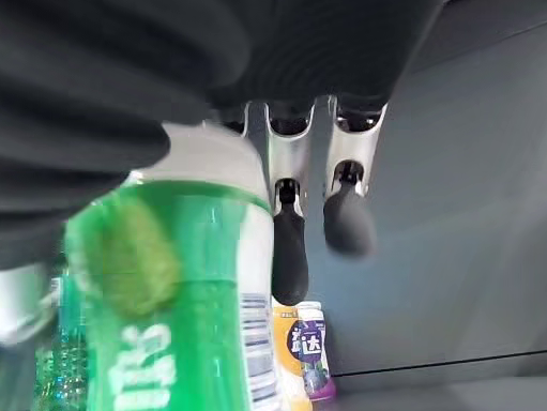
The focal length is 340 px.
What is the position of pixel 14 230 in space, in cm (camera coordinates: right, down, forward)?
(-5.0, 0.5, 6.3)

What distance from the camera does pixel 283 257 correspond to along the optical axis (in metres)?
0.116

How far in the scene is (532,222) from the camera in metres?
0.299

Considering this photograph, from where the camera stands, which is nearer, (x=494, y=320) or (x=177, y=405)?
(x=177, y=405)

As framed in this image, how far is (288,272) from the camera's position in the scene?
0.115 m

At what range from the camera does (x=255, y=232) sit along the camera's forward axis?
88 mm

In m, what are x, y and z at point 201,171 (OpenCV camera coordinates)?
(-0.017, -0.008, 0.080)

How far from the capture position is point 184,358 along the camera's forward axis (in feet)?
0.231

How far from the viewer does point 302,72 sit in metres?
0.069

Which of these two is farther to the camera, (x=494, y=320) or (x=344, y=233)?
(x=494, y=320)

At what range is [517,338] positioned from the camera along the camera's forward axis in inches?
11.11

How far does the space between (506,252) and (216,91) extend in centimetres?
32.0

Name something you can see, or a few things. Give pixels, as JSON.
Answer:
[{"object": "green bottle", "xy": [190, 329]}]

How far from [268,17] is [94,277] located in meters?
0.062

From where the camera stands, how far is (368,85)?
76 mm

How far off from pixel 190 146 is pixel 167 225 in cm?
2.0

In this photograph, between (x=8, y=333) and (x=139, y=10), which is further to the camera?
(x=8, y=333)
